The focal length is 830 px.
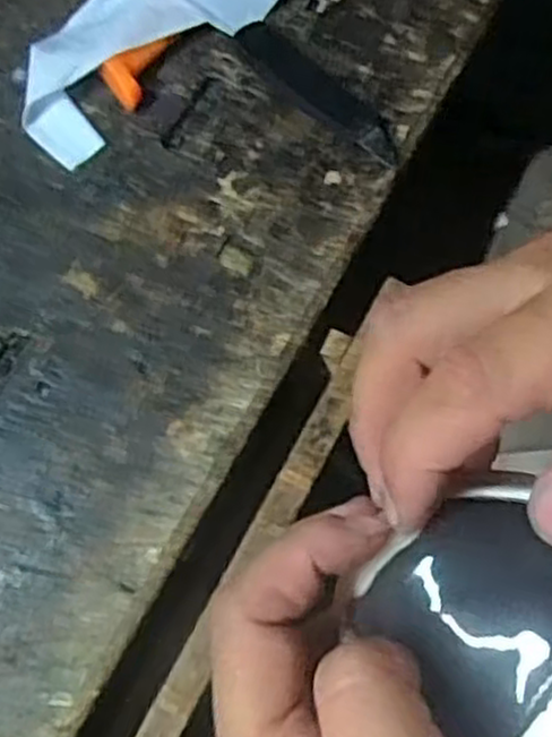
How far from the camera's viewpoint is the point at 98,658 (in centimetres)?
34.7

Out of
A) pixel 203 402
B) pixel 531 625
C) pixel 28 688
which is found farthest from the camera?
pixel 203 402

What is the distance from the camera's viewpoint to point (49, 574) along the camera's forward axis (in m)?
0.355

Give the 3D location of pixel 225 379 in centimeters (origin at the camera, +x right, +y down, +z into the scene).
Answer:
(-2.3, 0.5, 38.3)

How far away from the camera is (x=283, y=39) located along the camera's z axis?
444 mm

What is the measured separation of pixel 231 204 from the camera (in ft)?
1.353

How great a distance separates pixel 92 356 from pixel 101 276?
0.132 ft

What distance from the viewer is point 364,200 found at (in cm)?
41.7

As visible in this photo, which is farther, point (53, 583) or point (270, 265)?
point (270, 265)

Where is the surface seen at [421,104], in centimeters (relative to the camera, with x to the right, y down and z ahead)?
(7.8, -14.0, 43.4)

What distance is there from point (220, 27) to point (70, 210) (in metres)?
0.132

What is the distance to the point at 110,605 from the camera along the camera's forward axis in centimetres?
35.2

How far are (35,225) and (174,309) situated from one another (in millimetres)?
82

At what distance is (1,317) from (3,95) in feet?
0.417

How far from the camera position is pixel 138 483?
14.47 inches

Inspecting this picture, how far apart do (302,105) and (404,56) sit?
6.6 cm

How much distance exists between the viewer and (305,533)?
0.690ft

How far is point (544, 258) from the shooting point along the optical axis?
20.8 cm

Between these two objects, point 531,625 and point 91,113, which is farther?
point 91,113

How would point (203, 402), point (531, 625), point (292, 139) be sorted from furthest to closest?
1. point (292, 139)
2. point (203, 402)
3. point (531, 625)

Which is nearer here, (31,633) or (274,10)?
(31,633)

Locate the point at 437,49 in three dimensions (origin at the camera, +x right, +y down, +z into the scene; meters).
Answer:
(0.088, -0.175, 0.444)

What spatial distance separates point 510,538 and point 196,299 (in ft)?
0.714
